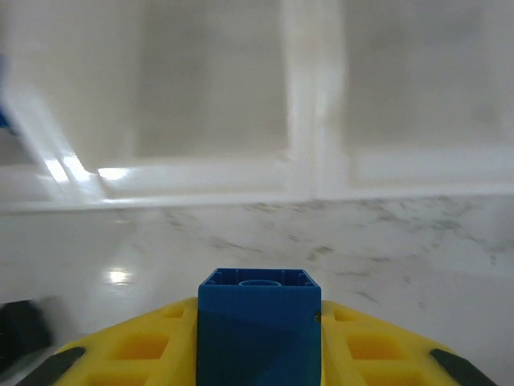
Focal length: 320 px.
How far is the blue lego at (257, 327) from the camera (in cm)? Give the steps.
True span ≈ 3.1 cm
Edge pixels: (197, 327), (320, 327)
Span in pixels = 320 − 197 = 123 px
Distance = focal length × true span ÷ span in pixels = 320 × 3.1 ÷ 123 = 8.1 cm
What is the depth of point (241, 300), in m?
0.081
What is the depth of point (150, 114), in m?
0.206
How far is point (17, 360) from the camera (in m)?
0.163
